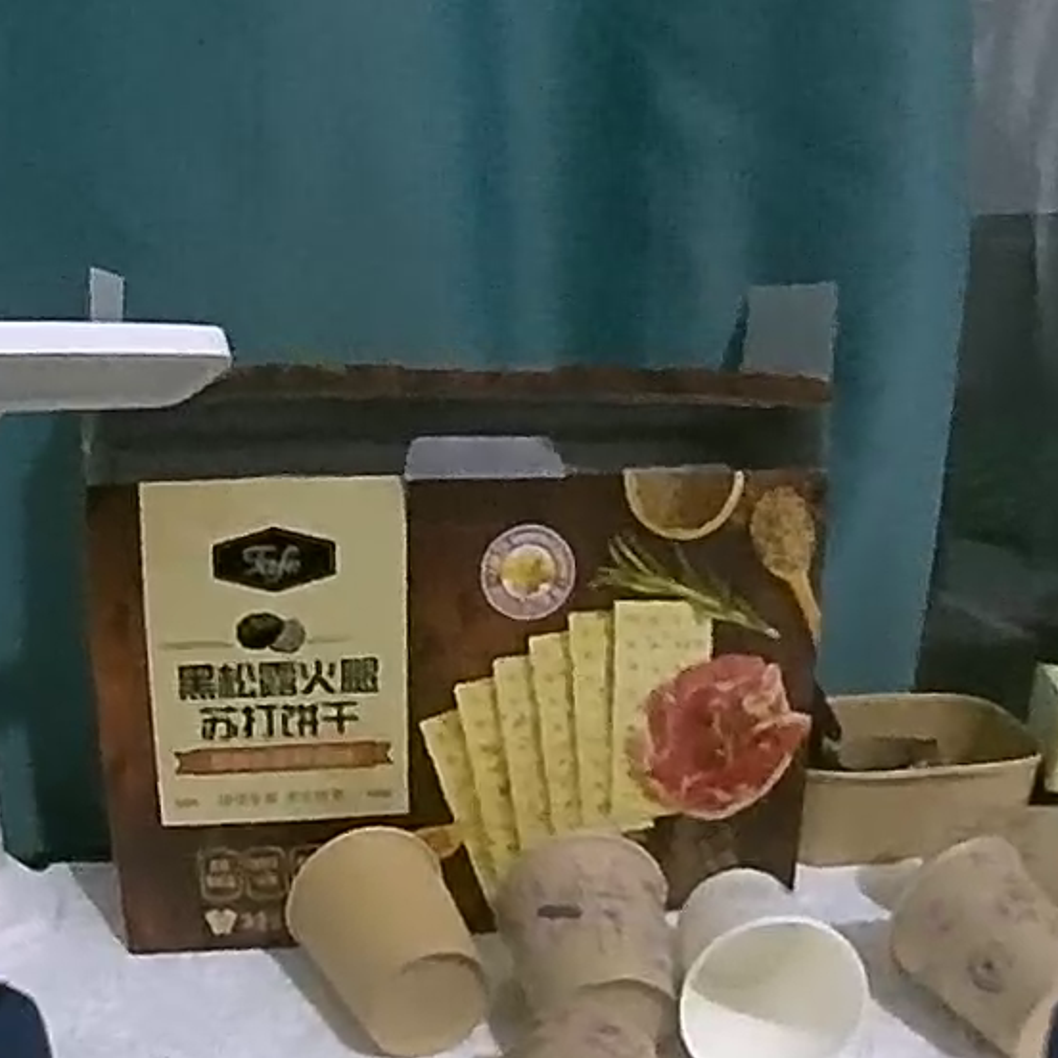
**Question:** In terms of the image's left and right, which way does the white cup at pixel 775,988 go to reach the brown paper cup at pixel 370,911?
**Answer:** Left

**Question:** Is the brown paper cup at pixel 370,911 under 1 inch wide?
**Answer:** No

